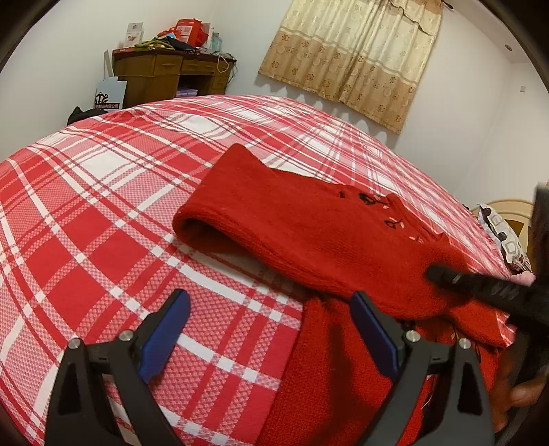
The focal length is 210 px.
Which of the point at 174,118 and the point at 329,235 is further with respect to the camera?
the point at 174,118

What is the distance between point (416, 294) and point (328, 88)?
6.914 ft

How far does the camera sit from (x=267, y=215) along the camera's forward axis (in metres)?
0.16

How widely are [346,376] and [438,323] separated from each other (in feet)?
0.42

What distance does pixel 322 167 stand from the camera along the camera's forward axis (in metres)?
0.33

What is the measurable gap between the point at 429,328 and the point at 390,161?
700mm

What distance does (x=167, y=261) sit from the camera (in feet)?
0.40

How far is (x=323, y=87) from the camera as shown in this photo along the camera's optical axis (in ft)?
5.34

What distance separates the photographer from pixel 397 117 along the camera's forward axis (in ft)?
4.99

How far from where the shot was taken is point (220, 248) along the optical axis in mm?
145

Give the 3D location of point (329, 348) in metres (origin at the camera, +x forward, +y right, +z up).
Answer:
(0.110, 0.037, -0.069)

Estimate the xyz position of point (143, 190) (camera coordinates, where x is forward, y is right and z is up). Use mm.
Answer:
(156, -107, 38)

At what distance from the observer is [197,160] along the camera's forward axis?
0.714 ft

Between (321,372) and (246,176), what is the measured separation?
0.542ft

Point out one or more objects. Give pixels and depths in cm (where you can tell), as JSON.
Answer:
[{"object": "cluttered wooden desk", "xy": [168, 77], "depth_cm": 112.9}, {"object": "bed", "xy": [103, 213], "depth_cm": 12.4}, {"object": "curtained window", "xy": [353, 55]}]

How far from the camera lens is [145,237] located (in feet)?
0.42

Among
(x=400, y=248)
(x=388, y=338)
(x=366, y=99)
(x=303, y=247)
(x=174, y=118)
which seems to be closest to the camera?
(x=388, y=338)

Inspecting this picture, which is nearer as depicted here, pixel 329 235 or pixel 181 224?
pixel 181 224
